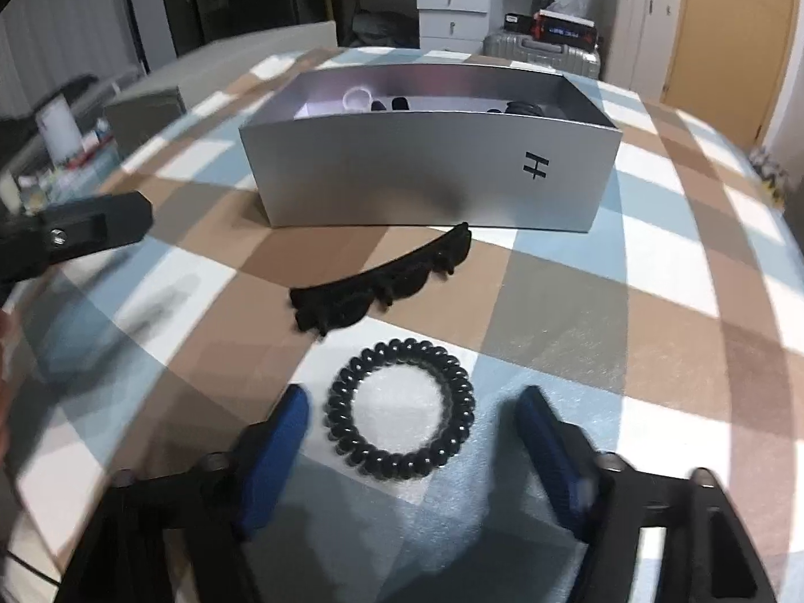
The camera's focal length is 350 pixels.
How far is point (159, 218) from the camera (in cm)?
20.5
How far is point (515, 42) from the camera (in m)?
1.056
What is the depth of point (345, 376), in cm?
12.7
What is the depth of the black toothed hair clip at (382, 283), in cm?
16.1
